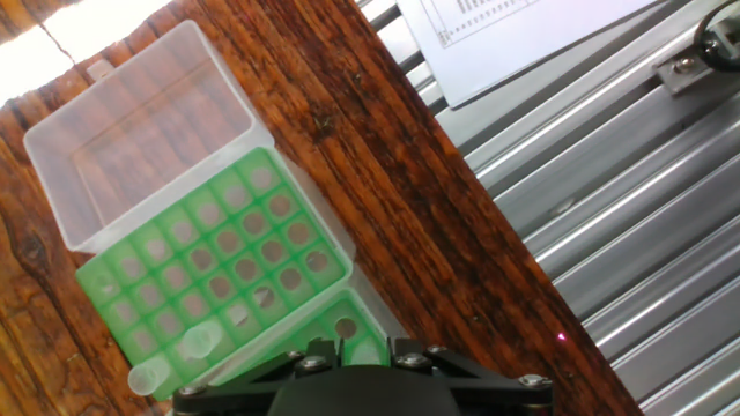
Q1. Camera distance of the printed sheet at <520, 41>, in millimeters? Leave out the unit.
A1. 406

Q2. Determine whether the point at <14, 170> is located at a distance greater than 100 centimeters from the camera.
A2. no

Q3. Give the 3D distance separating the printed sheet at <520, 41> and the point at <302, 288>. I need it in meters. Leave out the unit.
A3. 0.263

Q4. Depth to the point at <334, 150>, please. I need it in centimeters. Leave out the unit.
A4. 41.1

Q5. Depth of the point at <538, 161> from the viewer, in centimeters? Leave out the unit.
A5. 40.9

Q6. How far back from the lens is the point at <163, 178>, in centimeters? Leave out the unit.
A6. 41.1

